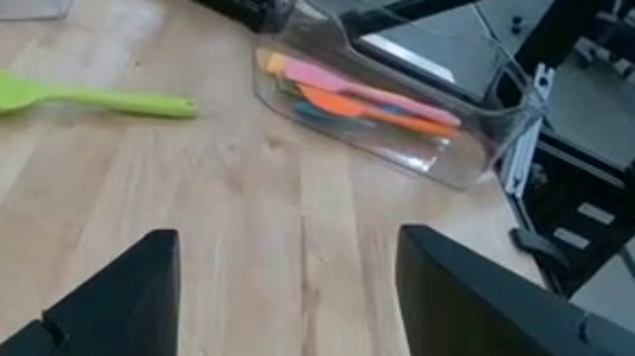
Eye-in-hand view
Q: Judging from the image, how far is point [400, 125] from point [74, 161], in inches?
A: 14.3 in
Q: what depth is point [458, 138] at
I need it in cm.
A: 75.1 cm
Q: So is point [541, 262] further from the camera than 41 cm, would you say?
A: yes
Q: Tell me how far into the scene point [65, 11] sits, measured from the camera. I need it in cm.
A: 56.2 cm
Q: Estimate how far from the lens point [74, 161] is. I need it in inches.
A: 16.8 in
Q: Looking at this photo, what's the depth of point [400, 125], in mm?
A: 702 mm
